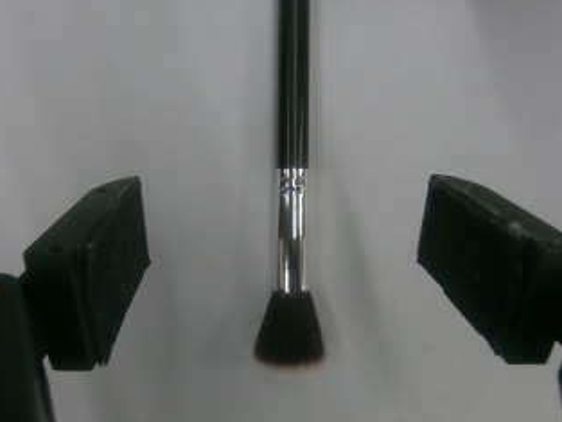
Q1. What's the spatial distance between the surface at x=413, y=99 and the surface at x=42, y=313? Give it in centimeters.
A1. Around 14.4 centimeters.

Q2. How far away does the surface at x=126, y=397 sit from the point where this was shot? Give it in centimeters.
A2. Around 15.8 centimeters.

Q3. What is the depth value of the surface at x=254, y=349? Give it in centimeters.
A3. Around 15.5 centimeters.

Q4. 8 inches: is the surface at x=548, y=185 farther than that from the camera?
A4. No.

